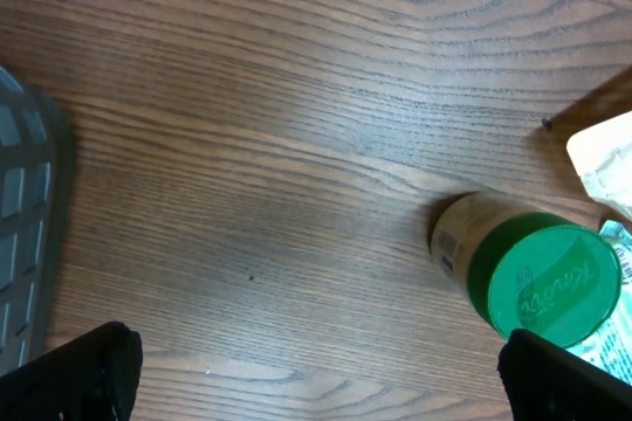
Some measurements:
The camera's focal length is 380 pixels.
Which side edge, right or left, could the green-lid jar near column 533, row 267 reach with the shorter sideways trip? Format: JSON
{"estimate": "right"}
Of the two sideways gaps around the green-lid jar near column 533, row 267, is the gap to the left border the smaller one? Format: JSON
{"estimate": "no"}
